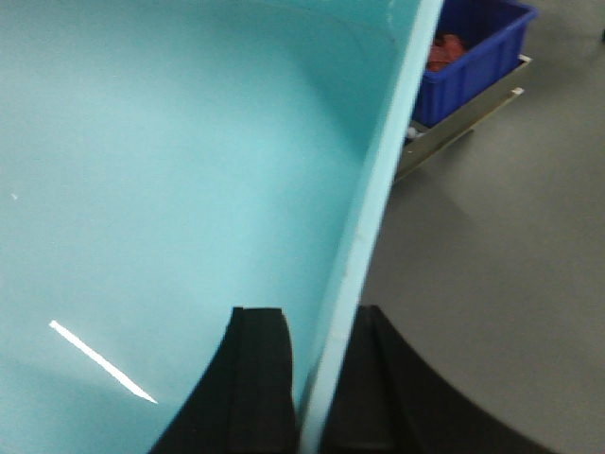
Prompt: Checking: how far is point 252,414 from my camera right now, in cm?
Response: 7.7 cm

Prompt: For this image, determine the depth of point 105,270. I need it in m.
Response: 0.200 m

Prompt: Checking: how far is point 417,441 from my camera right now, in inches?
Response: 2.5 in

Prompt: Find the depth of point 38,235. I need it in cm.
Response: 20.5 cm

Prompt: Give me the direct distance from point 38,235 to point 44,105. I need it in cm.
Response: 5.9 cm

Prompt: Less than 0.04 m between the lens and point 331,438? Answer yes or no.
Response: no

